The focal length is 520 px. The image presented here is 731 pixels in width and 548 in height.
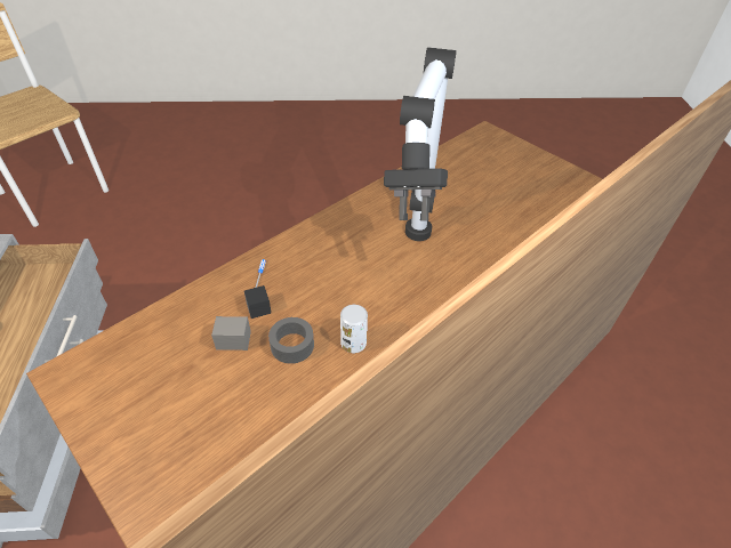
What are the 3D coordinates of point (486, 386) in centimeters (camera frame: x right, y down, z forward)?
(26.1, 24.3, 112.3)

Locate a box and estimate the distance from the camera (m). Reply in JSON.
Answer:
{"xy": [231, 332], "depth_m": 1.284}

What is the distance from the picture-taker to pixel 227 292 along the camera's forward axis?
4.784 ft

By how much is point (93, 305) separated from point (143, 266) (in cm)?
66.5

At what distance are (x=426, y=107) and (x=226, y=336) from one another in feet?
2.349

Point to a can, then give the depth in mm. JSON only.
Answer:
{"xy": [353, 328], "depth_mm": 1248}

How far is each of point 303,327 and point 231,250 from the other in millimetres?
1296

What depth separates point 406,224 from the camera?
1.631 meters

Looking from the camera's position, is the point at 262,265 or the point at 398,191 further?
the point at 262,265

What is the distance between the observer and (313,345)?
4.354 feet

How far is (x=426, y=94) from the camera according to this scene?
3.759 ft

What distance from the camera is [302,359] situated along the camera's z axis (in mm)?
1301

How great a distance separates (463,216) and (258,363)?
2.728ft

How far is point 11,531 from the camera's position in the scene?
152.6 cm

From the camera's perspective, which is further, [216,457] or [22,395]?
[22,395]

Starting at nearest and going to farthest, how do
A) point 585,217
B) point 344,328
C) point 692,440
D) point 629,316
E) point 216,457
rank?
point 585,217
point 216,457
point 344,328
point 692,440
point 629,316

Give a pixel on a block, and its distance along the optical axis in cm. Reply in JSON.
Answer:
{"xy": [257, 301], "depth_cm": 136.5}

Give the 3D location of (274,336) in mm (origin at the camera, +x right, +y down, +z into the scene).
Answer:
(-227, 156, 1299)

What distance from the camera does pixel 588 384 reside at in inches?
79.98

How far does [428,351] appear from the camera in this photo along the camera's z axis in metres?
0.739
